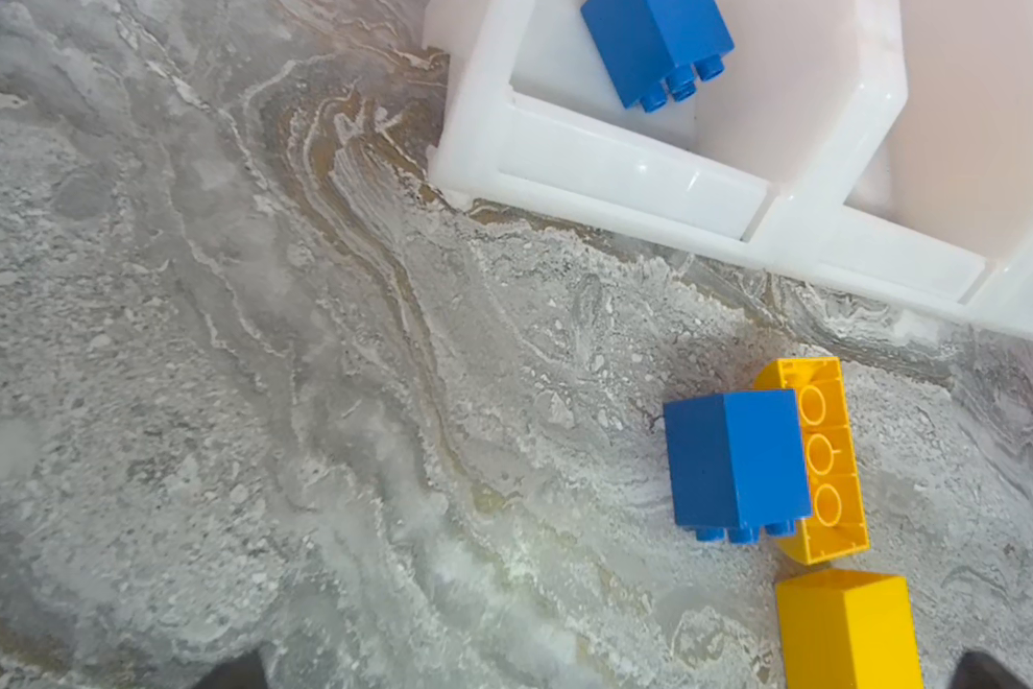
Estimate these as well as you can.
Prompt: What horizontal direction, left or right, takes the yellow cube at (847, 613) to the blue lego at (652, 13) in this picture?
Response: Left

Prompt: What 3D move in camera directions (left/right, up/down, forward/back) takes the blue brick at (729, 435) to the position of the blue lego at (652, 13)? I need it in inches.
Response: 0.9 inches left / 5.0 inches up / 0.7 inches forward

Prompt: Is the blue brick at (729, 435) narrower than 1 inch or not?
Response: No

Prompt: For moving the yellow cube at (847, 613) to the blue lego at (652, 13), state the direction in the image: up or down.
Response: Up

